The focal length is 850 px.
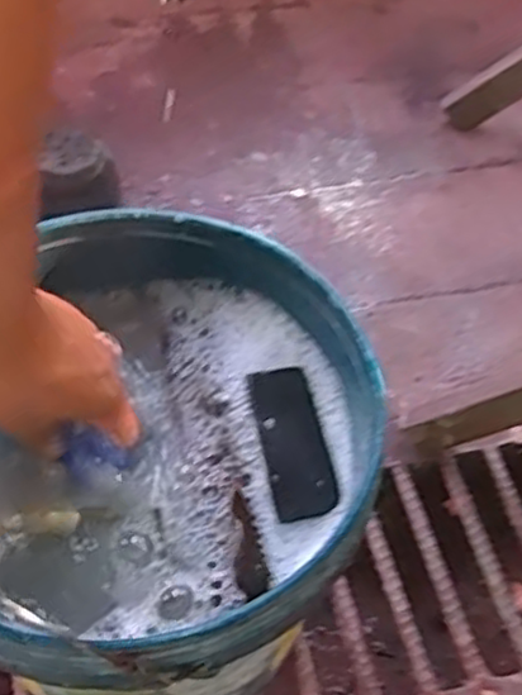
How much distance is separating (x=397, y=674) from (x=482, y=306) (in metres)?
0.421

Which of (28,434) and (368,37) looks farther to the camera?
(368,37)

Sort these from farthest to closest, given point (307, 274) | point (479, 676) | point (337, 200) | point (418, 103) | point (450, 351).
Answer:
point (418, 103) → point (337, 200) → point (450, 351) → point (479, 676) → point (307, 274)

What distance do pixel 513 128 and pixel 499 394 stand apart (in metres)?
0.546

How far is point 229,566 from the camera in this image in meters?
0.519

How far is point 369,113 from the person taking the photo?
1.178 m

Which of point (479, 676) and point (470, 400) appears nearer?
point (479, 676)

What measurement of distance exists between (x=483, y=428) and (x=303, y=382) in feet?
0.962

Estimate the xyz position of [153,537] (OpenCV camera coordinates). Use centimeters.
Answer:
(-6.8, 12.1, 52.8)

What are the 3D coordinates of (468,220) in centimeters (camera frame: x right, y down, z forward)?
(25.6, -15.5, 106.8)

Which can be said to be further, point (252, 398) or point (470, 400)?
point (470, 400)

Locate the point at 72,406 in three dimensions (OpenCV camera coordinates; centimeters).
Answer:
(-11.2, 3.6, 50.3)

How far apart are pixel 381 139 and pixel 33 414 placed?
781mm

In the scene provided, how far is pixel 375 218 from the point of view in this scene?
105.7 centimetres

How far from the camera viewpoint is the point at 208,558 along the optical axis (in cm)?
52.1

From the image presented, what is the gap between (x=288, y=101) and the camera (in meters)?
1.206

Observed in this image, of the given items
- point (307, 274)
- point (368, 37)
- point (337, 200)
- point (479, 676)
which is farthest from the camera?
point (368, 37)

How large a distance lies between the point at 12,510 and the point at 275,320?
0.720ft

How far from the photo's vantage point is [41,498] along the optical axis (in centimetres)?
54.3

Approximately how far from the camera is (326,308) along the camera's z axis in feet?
1.829

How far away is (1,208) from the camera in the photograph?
0.403m

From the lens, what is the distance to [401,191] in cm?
108.7

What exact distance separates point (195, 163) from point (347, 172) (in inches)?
7.69
